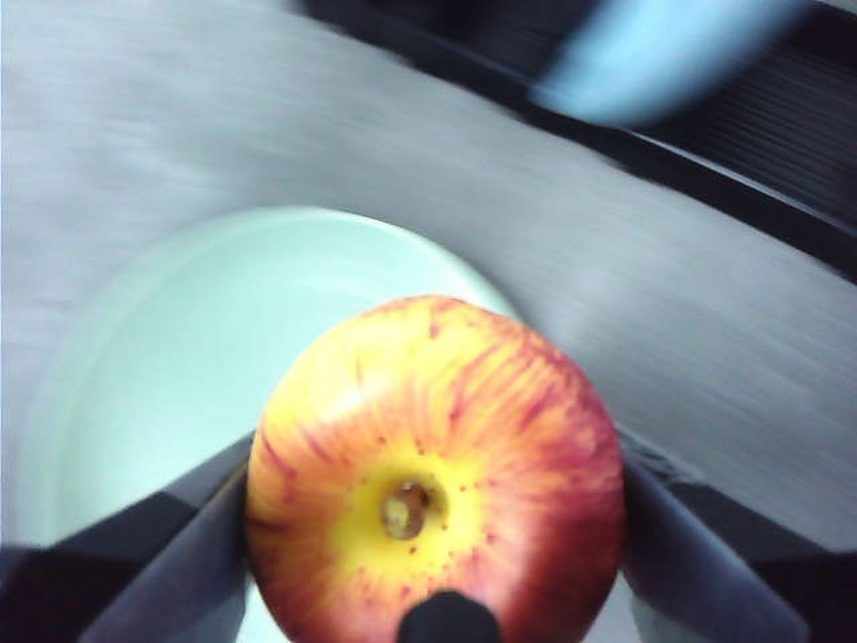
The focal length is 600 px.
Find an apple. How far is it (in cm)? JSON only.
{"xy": [435, 469], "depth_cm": 9.0}
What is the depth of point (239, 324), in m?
0.279
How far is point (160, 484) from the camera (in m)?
0.256
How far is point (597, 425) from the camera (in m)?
0.095
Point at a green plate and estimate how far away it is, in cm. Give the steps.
Location: (188, 362)
Opposite edges: (26, 433), (422, 237)
Apparent size = sqrt((422 - 26)^2 + (433 - 237)^2) = 442 px
Real size ≈ 19.9 cm
Distance = focal length * real size / apparent size = 600 * 19.9 / 442 = 27.0 cm
